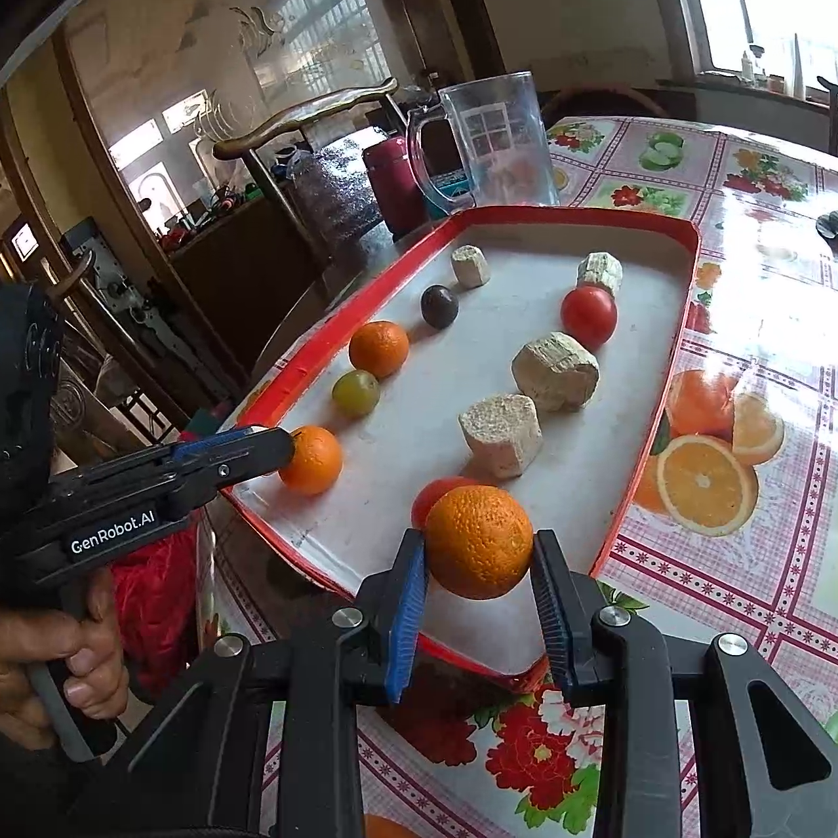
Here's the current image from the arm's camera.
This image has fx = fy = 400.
Give me the depth of the green grape at [355, 392].
20.9 centimetres

Would a 2 centimetres slot accommodate the orange at [478, 531] widthwise?
no

Quick check: width of the green grape at [355, 392]?
2.6 centimetres

how far between the green grape at [355, 392] and the red-rimmed white tray at [343, 534]
7.6 centimetres

closer to camera: the orange at [478, 531] or the red tomato at [588, 312]?
the orange

